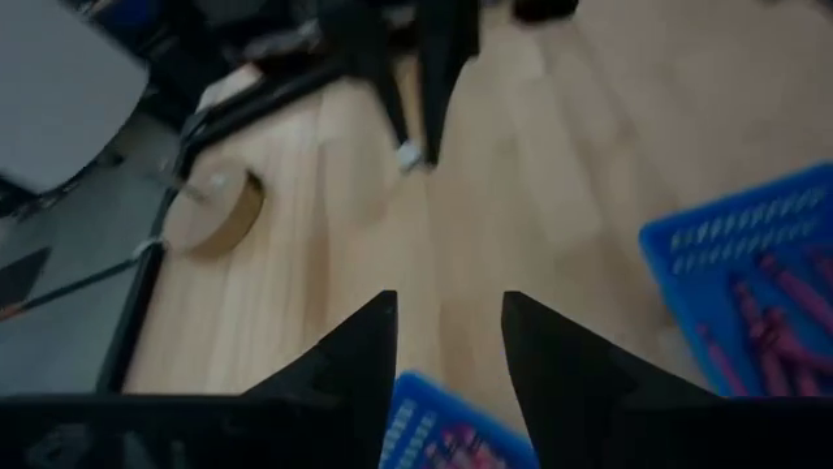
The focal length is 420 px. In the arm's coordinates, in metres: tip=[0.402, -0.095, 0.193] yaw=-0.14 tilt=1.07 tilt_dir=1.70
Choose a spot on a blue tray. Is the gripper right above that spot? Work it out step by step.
Blue tray: pixel (704, 242)
Going straight down, the gripper lands at: (582, 450)
Offset right in the picture: about 0.097 m
Offset up in the picture: about 0.093 m
Picture right, in the arm's axes = (cos(yaw), sin(yaw)) = (cos(-0.14), sin(-0.14)) = (0.990, -0.140)
Picture up, in the arm's axes = (-sin(yaw), cos(yaw)) = (0.140, 0.990)
Move = offset right * picture right + offset up * picture up = 0.097 * (0.990, -0.140) + 0.093 * (0.140, 0.990) = (0.109, 0.078) m
New position = tip + move = (0.402, -0.095) + (0.109, 0.078) = (0.511, -0.017) m
Distance to move = sqrt(0.109^2 + 0.078^2) = 0.134 m
Lined up (within 0.02 m)? 0.134 >= 0.02, so no
